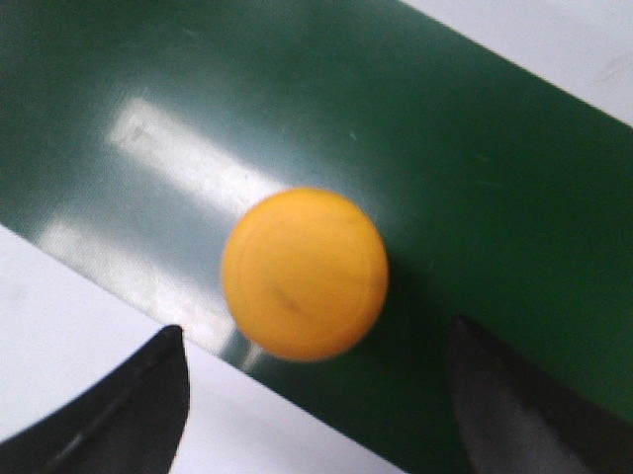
Operator: Can I get the width of the yellow button in mm?
Robot: 38 mm
